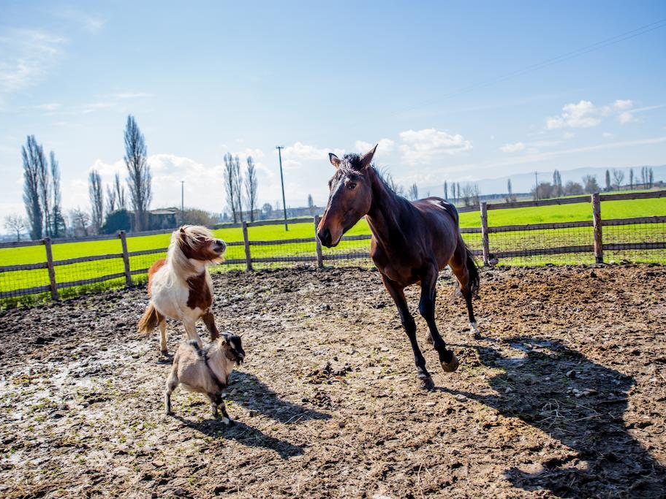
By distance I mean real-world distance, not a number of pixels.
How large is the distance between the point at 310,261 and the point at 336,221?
10.3m

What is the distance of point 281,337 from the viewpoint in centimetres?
641

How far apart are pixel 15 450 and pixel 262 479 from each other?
7.88 feet

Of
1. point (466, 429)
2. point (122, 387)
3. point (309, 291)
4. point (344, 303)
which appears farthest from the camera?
point (309, 291)

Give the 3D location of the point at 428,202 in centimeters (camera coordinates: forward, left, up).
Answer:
(608, -137, 68)

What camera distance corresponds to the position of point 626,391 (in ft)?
11.8

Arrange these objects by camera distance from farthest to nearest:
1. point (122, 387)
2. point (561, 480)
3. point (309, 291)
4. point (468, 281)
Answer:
point (309, 291) > point (468, 281) > point (122, 387) > point (561, 480)

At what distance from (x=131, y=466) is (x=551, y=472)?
119 inches

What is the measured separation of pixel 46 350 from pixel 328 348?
450 centimetres

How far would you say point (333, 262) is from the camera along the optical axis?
1354 centimetres

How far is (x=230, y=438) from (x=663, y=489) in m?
3.01

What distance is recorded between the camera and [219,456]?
334cm

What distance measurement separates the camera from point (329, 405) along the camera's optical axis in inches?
158

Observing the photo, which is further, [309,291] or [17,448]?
[309,291]

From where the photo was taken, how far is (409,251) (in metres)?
4.25

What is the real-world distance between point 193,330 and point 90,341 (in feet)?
9.80

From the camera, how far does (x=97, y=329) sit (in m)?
7.78

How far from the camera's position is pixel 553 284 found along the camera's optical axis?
302 inches

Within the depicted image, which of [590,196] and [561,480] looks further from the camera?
[590,196]

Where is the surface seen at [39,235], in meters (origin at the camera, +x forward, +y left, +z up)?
(55.05, 37.09, 1.75)

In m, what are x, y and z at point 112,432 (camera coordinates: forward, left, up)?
(3.92, 1.99, -1.65)

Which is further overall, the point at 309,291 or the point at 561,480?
the point at 309,291

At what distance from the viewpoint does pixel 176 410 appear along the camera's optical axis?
14.0 feet
